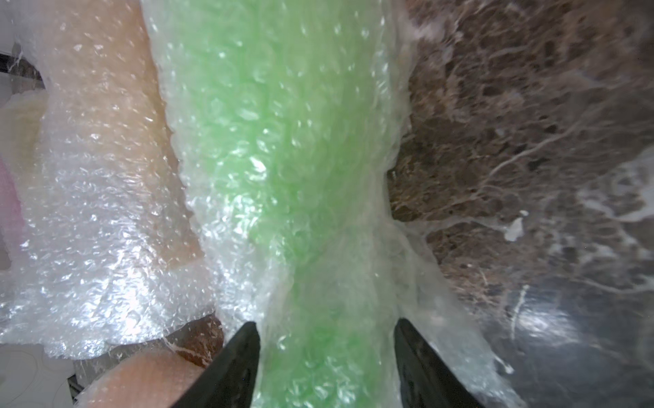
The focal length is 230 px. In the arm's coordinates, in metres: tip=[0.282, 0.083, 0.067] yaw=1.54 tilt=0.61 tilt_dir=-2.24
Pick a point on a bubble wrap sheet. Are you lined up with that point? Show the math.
Bubble wrap sheet: at (105, 281)
Where the gripper would land if it went straight down: (372, 278)
Gap right in the picture ≈ -0.152 m
Gap up in the picture ≈ -0.006 m
Picture right, in the arm's axes = (cos(yaw), sin(yaw)) = (cos(1.54), sin(1.54)) = (0.031, 1.000)
Picture up, in the arm's axes = (-sin(yaw), cos(yaw)) = (-1.000, 0.031)
Move = gap right * picture right + gap up * picture up = -0.152 * (0.031, 1.000) + (-0.006) * (-1.000, 0.031) = (0.001, -0.152) m
Target = tip + move = (0.282, 0.083) + (0.001, -0.152) = (0.283, -0.069) m
Length of the move = sqrt(0.001^2 + (-0.152)^2) = 0.152 m
Lined up (within 0.02 m)? 0.152 >= 0.02, so no
